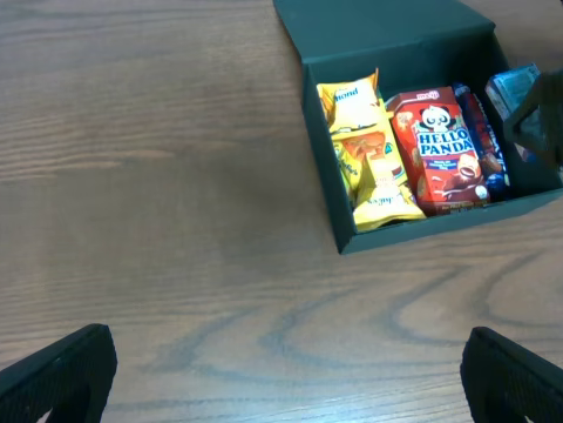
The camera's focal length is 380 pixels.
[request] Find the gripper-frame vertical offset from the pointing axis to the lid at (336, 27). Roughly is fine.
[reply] 0.07 m up
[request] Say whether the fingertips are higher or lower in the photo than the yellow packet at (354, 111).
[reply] Lower
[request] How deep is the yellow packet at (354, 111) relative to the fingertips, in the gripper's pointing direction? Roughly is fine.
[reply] Approx. 0.31 m
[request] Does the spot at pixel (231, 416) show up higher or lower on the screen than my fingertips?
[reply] Lower
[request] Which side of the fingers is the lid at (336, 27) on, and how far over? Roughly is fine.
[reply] 0.05 m to the right
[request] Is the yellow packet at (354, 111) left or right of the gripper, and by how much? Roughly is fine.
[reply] 0.07 m to the right
